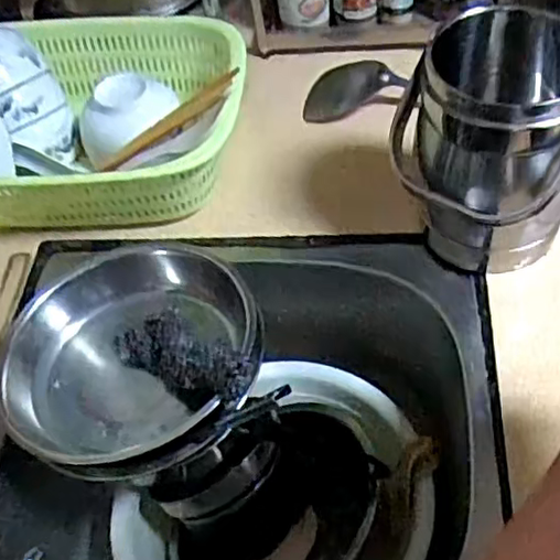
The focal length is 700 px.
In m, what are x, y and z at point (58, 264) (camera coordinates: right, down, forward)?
(-0.209, -0.013, 0.704)

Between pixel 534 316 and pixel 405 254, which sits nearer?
pixel 534 316

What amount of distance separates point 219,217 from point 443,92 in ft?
0.908

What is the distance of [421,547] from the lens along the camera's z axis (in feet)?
1.916

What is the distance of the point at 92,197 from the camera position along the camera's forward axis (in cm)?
66.8

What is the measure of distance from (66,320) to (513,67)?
45.5 centimetres

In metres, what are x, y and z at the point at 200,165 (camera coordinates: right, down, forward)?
(-0.066, -0.097, 0.629)

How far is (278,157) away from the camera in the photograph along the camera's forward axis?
2.440ft

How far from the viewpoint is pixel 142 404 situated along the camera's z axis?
1.943 ft

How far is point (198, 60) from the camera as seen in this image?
2.639 feet

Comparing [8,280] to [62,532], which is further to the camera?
[8,280]

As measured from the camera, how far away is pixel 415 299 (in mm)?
642

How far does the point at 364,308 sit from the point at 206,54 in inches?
13.01

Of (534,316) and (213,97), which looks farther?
(213,97)

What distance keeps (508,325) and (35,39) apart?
597mm

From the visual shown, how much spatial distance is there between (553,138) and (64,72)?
56.4 centimetres

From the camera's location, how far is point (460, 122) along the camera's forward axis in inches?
20.11

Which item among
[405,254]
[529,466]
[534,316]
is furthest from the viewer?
[405,254]

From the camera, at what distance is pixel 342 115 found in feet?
2.587

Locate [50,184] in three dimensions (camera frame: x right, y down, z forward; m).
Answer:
(-0.196, -0.080, 0.641)

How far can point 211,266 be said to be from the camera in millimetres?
621

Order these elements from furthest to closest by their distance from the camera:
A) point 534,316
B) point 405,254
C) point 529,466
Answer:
1. point 405,254
2. point 534,316
3. point 529,466

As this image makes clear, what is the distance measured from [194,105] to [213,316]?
206mm
